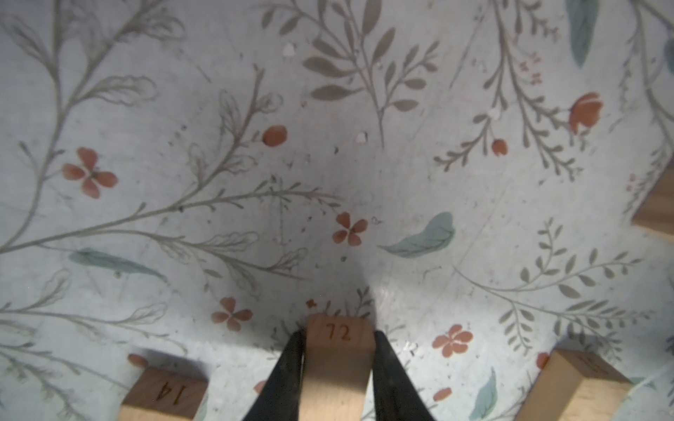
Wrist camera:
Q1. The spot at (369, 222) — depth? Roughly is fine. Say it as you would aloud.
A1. Eight centimetres.

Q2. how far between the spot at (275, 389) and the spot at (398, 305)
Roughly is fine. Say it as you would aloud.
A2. Five centimetres.

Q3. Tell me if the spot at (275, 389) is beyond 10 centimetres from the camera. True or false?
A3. False.

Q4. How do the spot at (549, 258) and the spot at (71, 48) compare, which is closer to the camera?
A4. The spot at (71, 48).

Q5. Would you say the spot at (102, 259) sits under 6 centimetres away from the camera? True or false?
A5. False.

